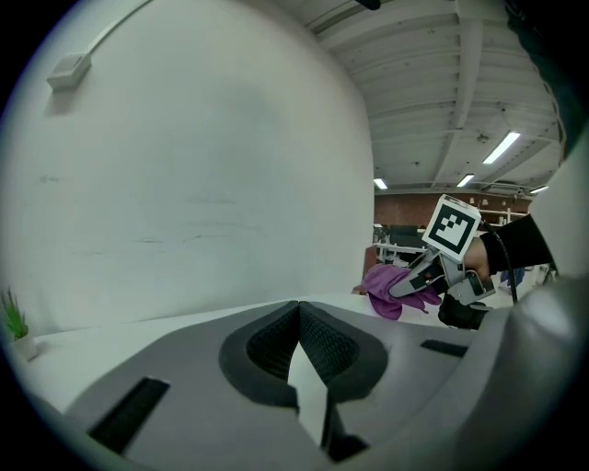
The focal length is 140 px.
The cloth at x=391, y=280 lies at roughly 217 mm from the camera.
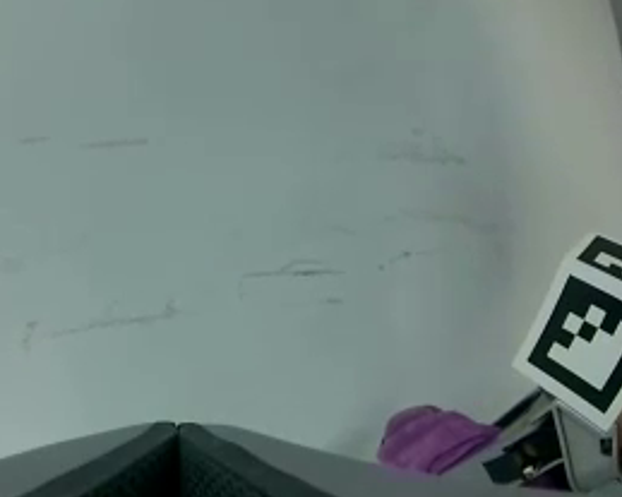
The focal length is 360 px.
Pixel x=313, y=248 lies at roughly 264 mm from the camera.
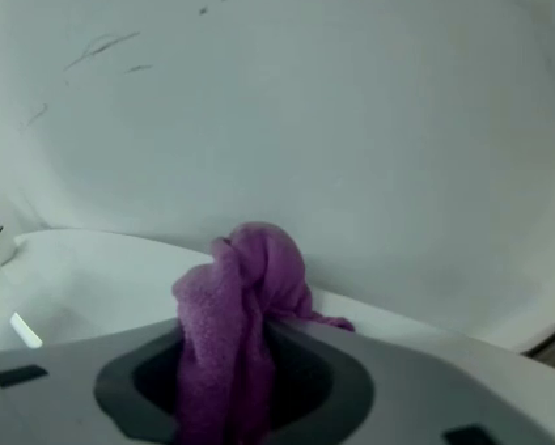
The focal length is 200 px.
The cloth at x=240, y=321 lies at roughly 79 mm from the camera.
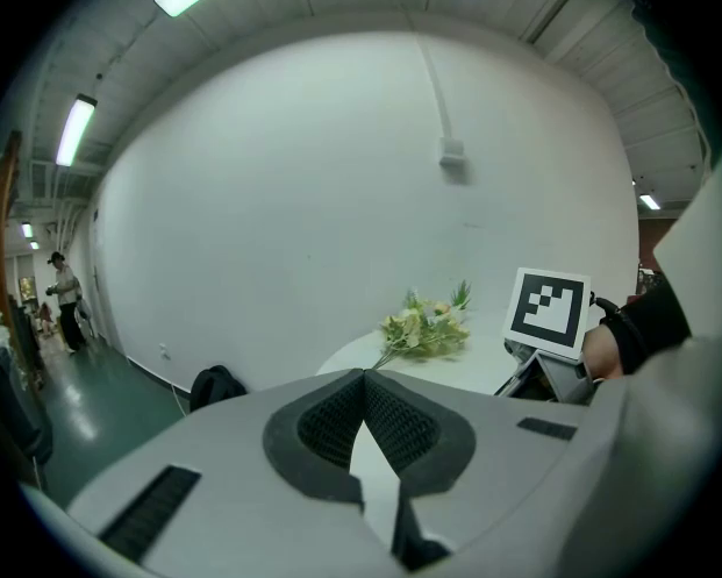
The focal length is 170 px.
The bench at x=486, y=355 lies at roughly 331 mm from the camera.
